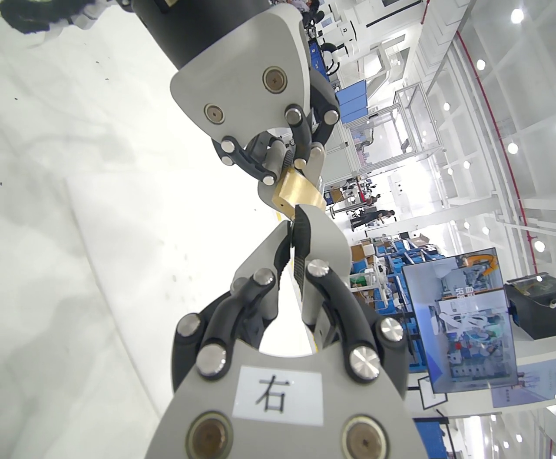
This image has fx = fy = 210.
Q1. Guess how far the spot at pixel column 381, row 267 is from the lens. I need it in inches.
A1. 115.6 in.

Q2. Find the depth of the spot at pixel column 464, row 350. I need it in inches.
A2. 72.6 in.

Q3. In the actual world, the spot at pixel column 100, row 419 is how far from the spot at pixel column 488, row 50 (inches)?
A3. 277.1 in.

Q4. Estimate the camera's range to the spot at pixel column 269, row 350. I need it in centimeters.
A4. 38.4 cm.

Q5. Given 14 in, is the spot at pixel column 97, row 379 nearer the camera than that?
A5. Yes.

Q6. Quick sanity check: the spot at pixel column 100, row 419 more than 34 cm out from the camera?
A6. No.

